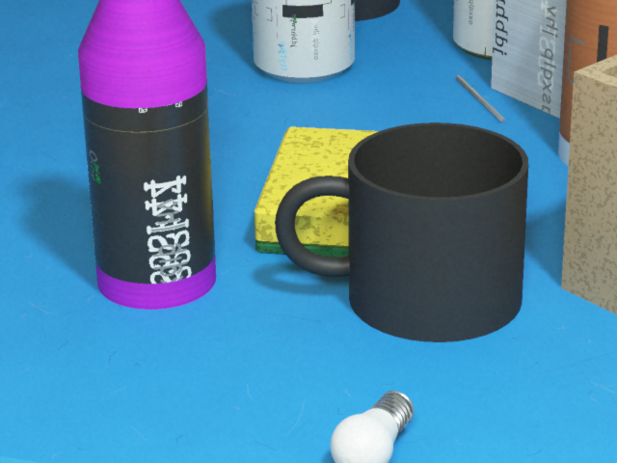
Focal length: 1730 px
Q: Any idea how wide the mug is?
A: 12.4 centimeters
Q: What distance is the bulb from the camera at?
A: 73.5 centimeters
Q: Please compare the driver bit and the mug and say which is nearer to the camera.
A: The mug
